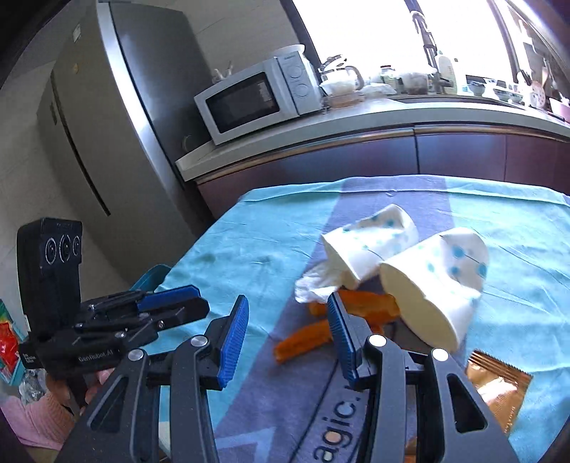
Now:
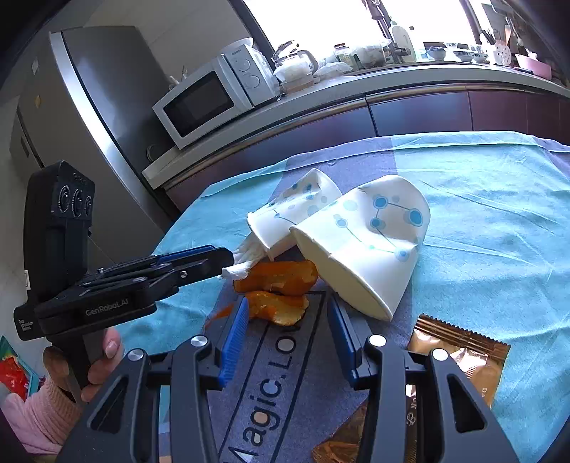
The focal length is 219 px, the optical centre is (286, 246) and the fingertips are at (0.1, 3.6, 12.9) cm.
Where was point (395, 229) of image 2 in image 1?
[468, 278]
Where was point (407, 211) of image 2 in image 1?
[477, 264]
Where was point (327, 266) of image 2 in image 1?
[412, 305]
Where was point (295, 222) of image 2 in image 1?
[383, 258]
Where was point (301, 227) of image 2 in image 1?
[394, 265]
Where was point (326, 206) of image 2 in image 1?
[412, 247]
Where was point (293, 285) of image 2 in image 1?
[376, 316]
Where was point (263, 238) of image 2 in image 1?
[353, 268]
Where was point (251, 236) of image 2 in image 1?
[331, 261]
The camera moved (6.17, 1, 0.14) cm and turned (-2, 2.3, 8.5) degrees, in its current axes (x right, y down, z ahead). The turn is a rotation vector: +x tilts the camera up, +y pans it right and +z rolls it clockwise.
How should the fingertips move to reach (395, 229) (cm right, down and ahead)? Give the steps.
In image 1: (468, 278)
Lens distortion: too large to triangulate
Depth by eye ≈ 11.8 cm
Right of the camera ≈ 6.4 cm
Down from the camera ≈ -1.0 cm
Offset = (right, down, depth) − fingertips = (6.4, -1.0, 11.8) − (0.1, 3.6, 12.9) = (6.3, -4.6, -1.1) cm
Between the fingers? no
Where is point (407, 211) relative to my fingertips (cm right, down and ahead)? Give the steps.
In image 1: (477, 264)
Lens distortion: too large to triangulate
Depth by eye ≈ 11.8 cm
Right of the camera ≈ 7.3 cm
Down from the camera ≈ -2.2 cm
Offset = (right, down, depth) − fingertips = (7.3, -2.2, 11.8) − (0.1, 3.6, 12.9) = (7.2, -5.8, -1.1) cm
Between the fingers? no
